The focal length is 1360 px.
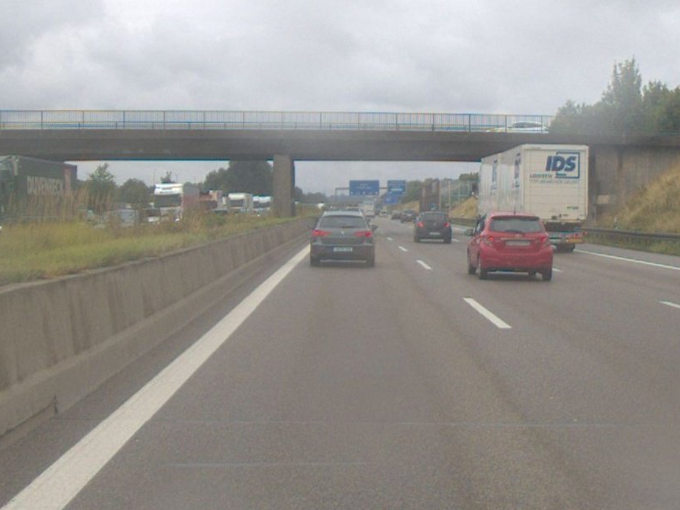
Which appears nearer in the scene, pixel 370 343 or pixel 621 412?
pixel 621 412

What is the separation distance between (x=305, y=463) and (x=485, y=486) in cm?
119

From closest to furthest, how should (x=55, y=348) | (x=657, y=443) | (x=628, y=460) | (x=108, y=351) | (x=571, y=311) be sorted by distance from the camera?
(x=628, y=460) → (x=657, y=443) → (x=55, y=348) → (x=108, y=351) → (x=571, y=311)

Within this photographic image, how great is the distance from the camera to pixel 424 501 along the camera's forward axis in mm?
7481

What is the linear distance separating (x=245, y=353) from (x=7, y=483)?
24.1ft

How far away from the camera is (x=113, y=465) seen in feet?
27.8

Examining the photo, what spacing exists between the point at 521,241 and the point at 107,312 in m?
17.6

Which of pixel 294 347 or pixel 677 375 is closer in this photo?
pixel 677 375

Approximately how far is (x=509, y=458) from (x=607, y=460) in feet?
2.02

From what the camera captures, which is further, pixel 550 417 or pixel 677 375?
pixel 677 375

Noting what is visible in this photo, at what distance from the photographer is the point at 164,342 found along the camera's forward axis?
1568 cm

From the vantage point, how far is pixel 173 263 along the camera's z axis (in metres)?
17.5

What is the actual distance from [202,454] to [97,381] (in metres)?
3.04

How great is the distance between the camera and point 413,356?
1478 centimetres

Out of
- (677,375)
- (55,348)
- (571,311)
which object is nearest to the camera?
(55,348)

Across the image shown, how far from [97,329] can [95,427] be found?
2.27m

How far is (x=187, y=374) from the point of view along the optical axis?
43.0 feet

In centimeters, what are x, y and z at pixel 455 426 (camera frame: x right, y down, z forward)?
(85, 120, 1002)

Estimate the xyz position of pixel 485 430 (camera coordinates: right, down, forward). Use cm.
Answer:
(104, 119, 973)

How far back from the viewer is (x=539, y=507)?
24.0ft

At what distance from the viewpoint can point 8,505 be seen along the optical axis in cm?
728

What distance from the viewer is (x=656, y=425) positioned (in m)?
10.0

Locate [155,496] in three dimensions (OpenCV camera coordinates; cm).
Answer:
(-101, 127, 757)
